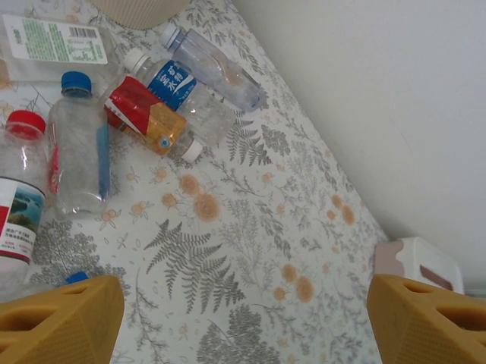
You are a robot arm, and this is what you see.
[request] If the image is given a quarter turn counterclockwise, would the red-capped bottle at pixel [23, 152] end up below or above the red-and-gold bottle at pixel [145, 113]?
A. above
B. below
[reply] B.
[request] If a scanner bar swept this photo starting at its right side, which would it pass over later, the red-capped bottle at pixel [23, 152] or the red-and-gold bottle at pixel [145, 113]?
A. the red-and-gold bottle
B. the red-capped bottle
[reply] B.
